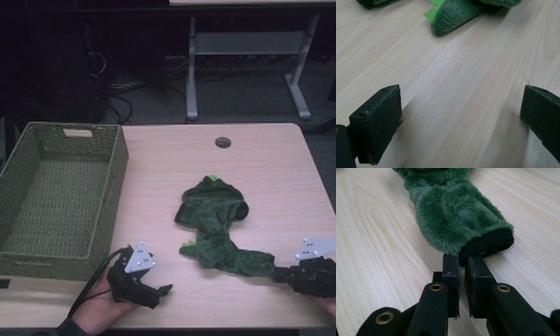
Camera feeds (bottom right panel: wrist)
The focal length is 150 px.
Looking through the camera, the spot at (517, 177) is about fifteen centimetres away.
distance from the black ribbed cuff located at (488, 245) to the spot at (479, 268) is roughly two centimetres
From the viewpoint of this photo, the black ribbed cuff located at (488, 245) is nine centimetres away.
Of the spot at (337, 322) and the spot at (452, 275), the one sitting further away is the spot at (337, 322).
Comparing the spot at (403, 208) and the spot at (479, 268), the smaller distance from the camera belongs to the spot at (479, 268).
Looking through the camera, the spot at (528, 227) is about thirteen centimetres away.
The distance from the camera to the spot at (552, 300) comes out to ten centimetres.
